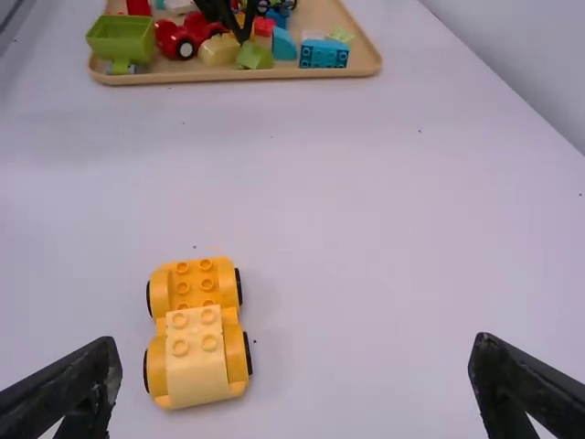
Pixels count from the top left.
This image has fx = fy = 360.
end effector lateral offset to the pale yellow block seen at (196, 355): 2.1 in to the left
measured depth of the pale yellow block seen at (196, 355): 7.7 in
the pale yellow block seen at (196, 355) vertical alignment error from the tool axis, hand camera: 3.1 in down
